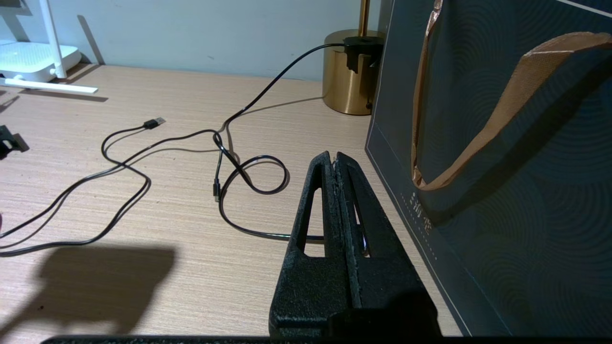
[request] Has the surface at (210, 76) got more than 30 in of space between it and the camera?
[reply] no
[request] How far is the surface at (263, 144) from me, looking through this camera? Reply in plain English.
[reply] I'd say 18.8 in.
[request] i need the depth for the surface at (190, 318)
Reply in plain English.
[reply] I'd say 11.1 in.
